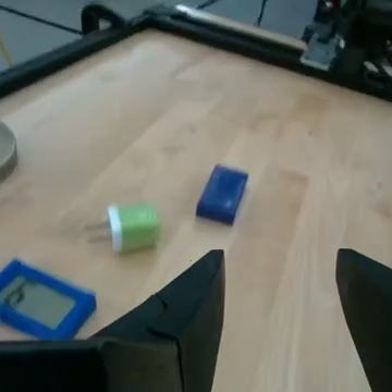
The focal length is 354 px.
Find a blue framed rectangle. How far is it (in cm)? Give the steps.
Position in the image: (33, 296)
Edges: (21, 331), (46, 275)
Apparent size = √((46 − 21)² + (331 − 275)²) = 61 px
Actual size ≈ 3.6 cm
Depth = focal length × actual size / apparent size = 354 × 3.6 / 61 = 20.9 cm
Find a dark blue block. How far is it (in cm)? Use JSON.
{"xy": [220, 194], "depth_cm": 31.9}
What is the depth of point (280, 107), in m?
0.506
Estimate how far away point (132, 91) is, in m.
0.458
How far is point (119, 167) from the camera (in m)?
0.346
